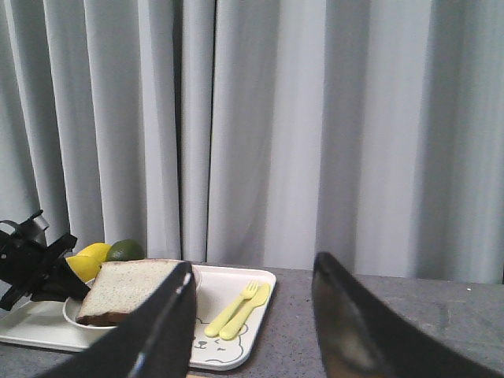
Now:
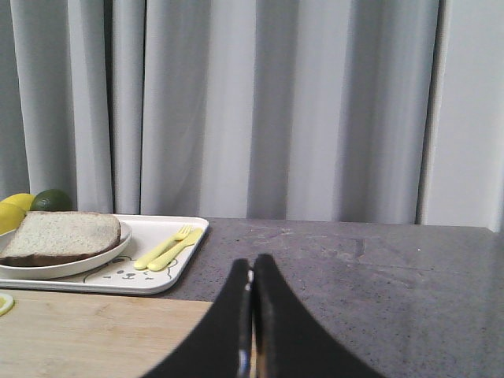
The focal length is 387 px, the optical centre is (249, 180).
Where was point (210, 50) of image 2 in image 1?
[277, 99]
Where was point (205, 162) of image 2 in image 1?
[271, 209]
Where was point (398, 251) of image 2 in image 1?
[488, 323]
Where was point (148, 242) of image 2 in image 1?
[217, 299]
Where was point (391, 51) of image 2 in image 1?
[474, 96]
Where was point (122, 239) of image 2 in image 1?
hidden
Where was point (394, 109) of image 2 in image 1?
[477, 158]
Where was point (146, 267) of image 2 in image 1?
[218, 334]
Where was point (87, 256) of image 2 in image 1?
hidden
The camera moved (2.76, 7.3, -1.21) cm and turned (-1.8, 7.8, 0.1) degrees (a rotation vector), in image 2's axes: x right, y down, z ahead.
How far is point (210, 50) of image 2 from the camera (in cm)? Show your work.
Match in image 1: (277, 99)
Lens distortion: small
Without the rotation = (277, 99) rotated by (1.8, -7.8, -0.1) degrees = (224, 86)
Parallax in y = 86 - 50 = 36 px
Pixels from centre = 86 - 180 = -94 px
Depth = (focal length × move down - pixels from centre × move ahead) / parallax = (387 × 7.3 - (-94) × (-1.21)) / 36 = (2825.1 - 113.74) / 36 = 2711.36 / 36 = 75.3 cm
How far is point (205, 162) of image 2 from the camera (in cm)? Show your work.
Match in image 1: (271, 209)
Lens distortion: small
Without the rotation = (271, 209) rotated by (1.8, -7.8, -0.1) degrees = (218, 197)
Parallax in y = 197 - 162 = 35 px
Pixels from centre = 197 - 180 = 17 px
Depth = (focal length × move down - pixels from centre × move ahead) / parallax = (387 × 7.3 - 17 × (-1.21)) / 35 = (2825.1 - (-20.57)) / 35 = 2845.67 / 35 = 81.3 cm
